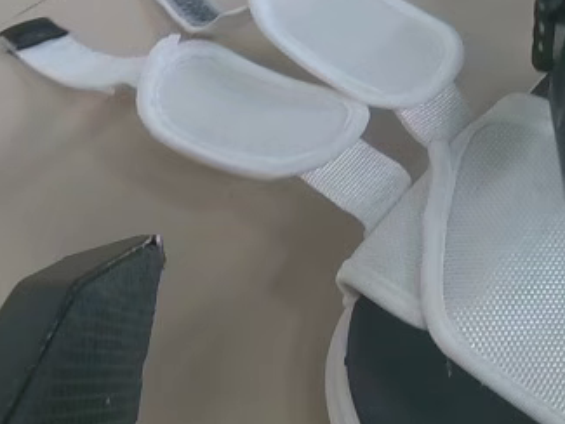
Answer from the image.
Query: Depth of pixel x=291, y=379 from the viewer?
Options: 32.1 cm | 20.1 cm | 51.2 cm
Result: 20.1 cm
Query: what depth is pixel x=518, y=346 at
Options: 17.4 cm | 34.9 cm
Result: 17.4 cm
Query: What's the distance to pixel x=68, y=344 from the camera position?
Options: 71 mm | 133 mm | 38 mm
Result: 71 mm
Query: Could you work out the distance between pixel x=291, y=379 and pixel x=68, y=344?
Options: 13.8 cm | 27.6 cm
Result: 13.8 cm
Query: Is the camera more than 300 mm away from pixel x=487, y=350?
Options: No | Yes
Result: No
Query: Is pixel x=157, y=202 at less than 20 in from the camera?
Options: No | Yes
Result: Yes
